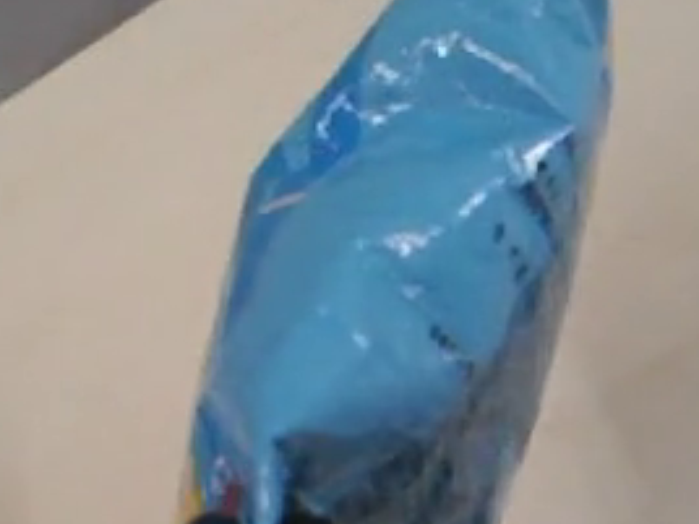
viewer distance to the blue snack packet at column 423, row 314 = 12.3 centimetres
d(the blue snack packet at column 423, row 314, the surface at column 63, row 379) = 28.3 centimetres
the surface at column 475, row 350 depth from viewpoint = 12.7 centimetres
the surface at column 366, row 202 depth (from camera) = 12.5 centimetres
